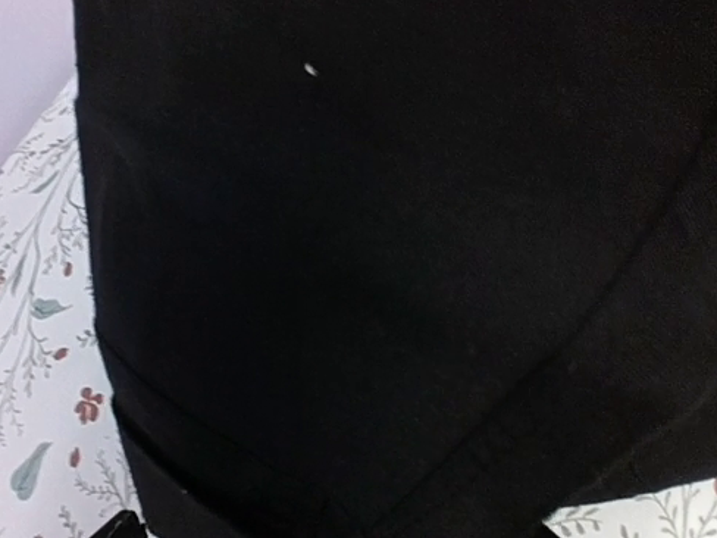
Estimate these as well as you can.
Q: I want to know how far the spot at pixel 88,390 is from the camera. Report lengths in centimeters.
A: ~18.9cm
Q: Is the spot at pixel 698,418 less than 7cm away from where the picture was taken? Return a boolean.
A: false
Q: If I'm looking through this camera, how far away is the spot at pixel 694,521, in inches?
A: ~4.3in
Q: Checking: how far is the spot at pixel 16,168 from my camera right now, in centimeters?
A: ~31.2cm
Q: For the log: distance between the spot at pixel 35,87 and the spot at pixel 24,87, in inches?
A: ~0.5in
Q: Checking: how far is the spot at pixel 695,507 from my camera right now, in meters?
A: ~0.112m
